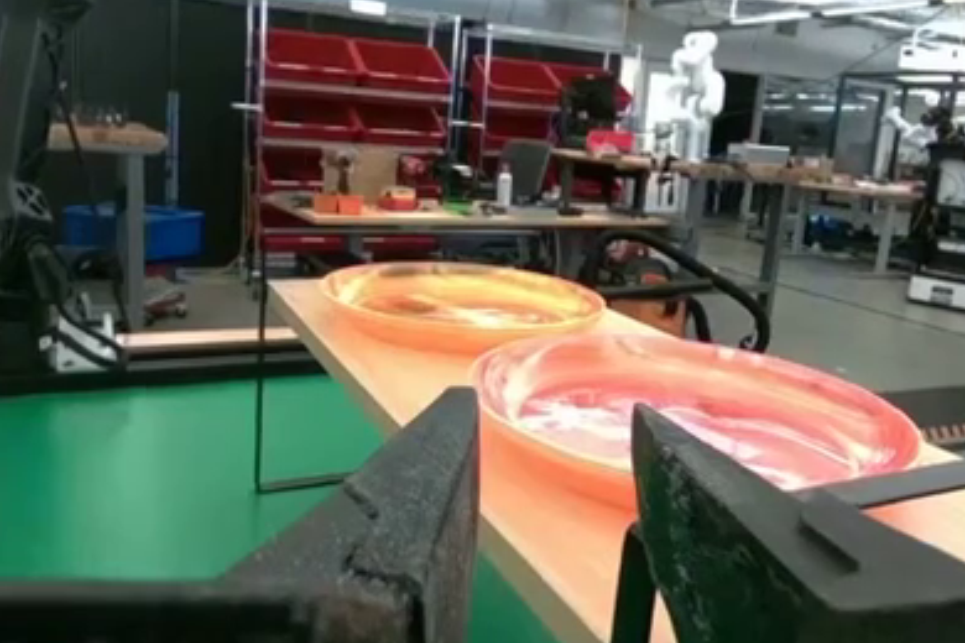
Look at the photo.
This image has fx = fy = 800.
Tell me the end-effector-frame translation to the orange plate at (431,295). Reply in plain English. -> Go 0.034 metres to the left, 0.127 metres down and 0.363 metres forward.
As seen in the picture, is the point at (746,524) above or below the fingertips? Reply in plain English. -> In the picture, the point at (746,524) is below the fingertips.
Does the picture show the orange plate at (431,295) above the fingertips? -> Yes.
